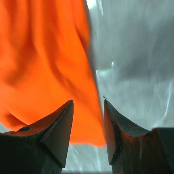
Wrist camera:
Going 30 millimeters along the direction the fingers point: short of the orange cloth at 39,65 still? Yes.
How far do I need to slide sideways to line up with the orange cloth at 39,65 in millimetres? 66 millimeters left.
